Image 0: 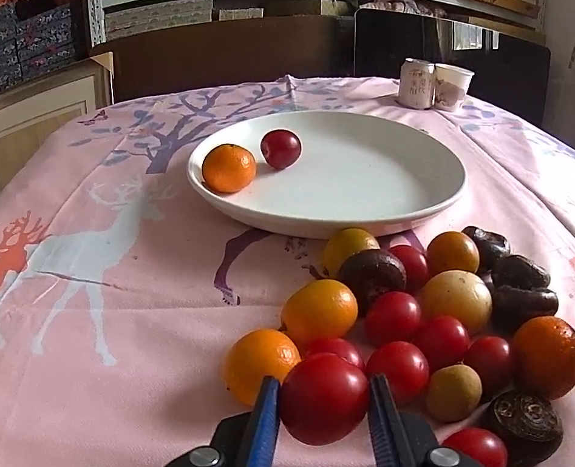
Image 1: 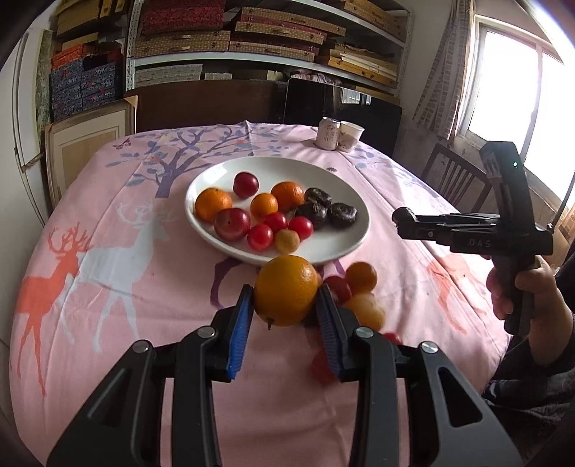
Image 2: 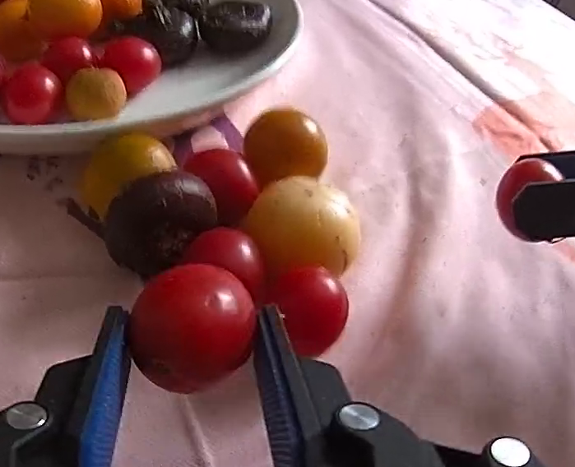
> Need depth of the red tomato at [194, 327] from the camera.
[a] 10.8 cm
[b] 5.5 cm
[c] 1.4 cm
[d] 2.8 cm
a
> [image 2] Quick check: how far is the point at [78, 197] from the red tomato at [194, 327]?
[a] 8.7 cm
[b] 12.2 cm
b
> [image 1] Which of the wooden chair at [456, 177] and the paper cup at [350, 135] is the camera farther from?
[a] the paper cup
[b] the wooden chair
b
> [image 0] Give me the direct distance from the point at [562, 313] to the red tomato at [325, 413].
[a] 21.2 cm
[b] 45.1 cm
a
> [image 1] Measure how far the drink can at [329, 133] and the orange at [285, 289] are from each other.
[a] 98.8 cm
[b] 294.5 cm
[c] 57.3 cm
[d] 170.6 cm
c
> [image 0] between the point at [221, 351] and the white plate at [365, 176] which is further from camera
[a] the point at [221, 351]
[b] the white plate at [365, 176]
b
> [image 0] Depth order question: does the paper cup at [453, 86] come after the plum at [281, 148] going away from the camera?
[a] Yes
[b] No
a
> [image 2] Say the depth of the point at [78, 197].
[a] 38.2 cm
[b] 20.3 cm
b
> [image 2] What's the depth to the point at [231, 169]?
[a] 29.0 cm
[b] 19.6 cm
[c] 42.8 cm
b
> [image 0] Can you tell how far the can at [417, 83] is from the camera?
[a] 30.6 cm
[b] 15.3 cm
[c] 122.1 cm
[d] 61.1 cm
d
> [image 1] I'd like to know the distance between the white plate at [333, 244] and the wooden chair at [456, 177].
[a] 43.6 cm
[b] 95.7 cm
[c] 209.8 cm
b
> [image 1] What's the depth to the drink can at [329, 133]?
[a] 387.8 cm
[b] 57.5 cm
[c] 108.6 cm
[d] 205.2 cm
b
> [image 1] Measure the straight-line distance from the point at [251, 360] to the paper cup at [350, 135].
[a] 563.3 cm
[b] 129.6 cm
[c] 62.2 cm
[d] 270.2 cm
c
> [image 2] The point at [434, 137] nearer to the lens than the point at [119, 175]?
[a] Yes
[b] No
b
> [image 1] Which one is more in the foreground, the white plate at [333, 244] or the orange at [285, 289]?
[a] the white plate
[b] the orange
b
